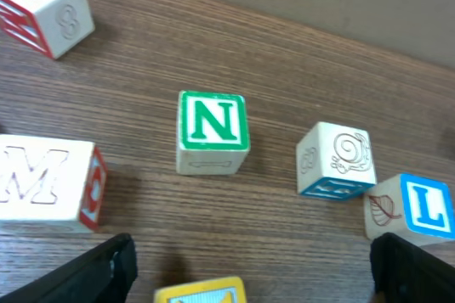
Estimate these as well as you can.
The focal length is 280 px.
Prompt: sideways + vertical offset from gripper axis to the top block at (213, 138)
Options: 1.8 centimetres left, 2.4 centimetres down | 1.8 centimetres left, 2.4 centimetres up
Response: 1.8 centimetres left, 2.4 centimetres up

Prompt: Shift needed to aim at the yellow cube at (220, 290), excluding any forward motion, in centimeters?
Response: 1.2 centimetres left, 1.2 centimetres down.

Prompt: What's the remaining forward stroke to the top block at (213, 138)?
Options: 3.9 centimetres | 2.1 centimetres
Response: 3.9 centimetres

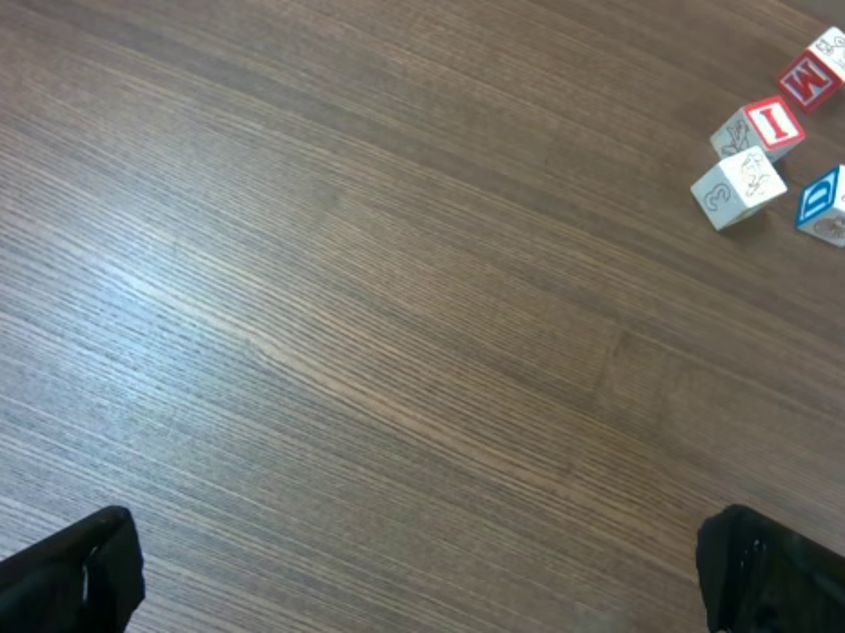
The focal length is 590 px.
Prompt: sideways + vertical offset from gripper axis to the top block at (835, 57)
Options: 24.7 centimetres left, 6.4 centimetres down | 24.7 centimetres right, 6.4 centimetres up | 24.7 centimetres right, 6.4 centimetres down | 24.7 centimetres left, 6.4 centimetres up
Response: 24.7 centimetres right, 6.4 centimetres up

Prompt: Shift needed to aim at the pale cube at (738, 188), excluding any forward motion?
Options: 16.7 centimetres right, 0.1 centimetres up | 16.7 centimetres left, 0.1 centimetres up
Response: 16.7 centimetres right, 0.1 centimetres up

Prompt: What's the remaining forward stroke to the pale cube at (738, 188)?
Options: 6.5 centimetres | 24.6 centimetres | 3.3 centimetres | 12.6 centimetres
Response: 24.6 centimetres

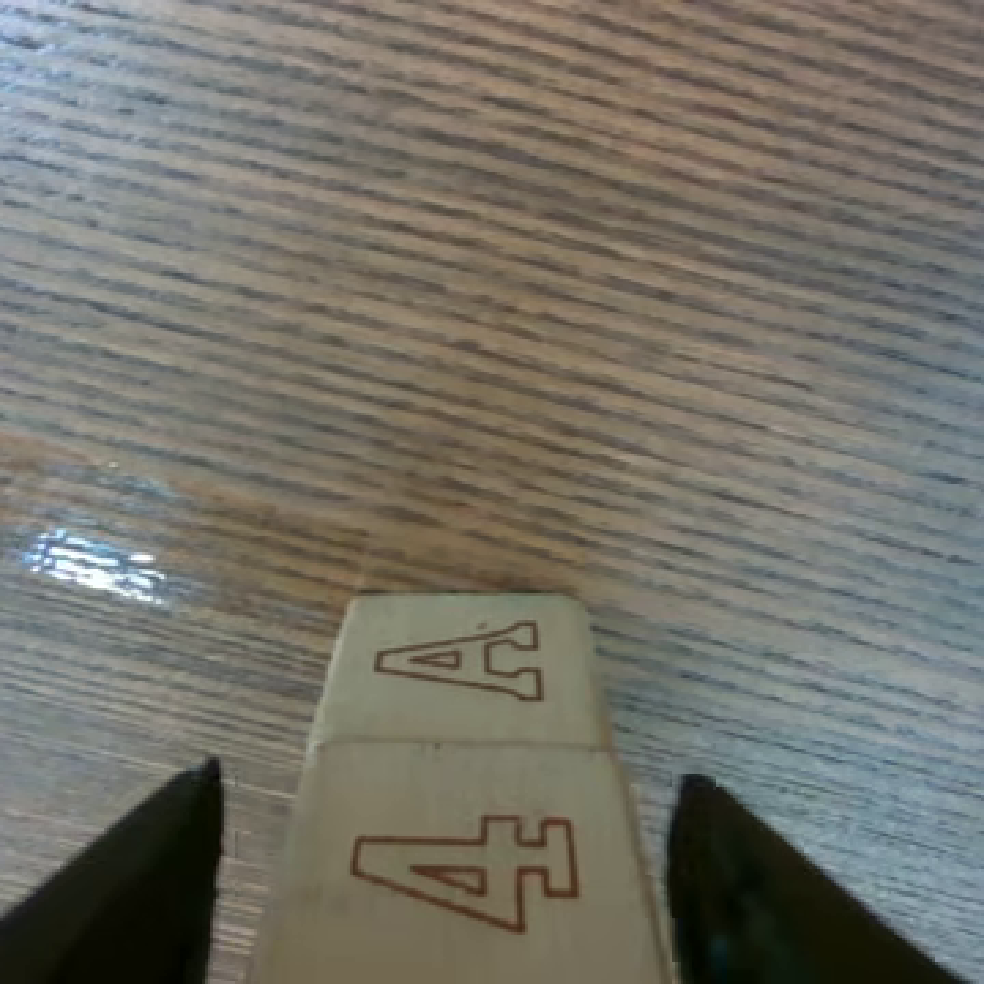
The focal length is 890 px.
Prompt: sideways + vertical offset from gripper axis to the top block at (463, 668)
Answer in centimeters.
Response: 0.2 centimetres right, 1.4 centimetres up.

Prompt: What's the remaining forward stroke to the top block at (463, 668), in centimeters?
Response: 0.8 centimetres.

